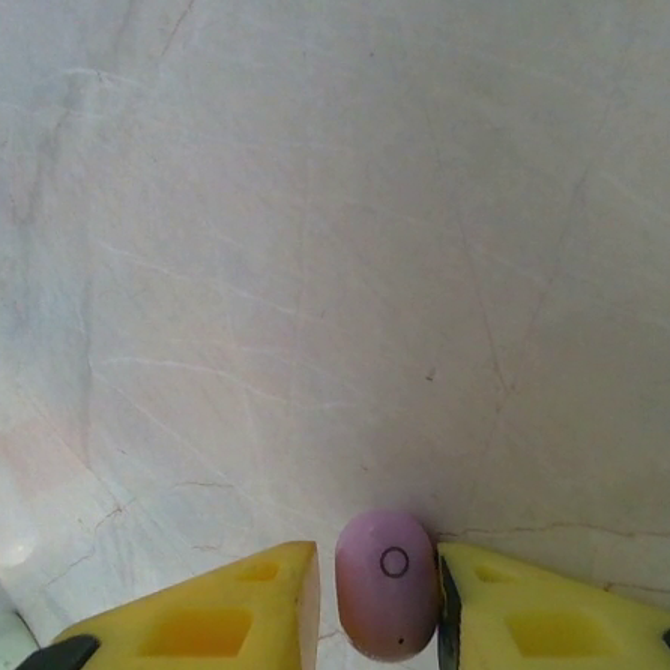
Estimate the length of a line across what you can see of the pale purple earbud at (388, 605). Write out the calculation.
True size: about 2.2 cm
Edges: (381, 509), (393, 662)
Size in the image = sqrt((393 - 381)^2 + (662 - 509)^2) = 153 px
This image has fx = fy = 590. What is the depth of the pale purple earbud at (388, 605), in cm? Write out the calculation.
Depth = focal length * true size / size in the image = 590 * 2.2 / 153 = 8.5 cm
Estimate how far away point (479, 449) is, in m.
0.08
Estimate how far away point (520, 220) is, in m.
0.07
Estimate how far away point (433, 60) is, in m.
0.07
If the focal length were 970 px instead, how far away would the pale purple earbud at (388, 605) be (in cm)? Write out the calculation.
Depth = focal length * true size / size in the image = 970 * 2.2 / 153 = 13.9 cm
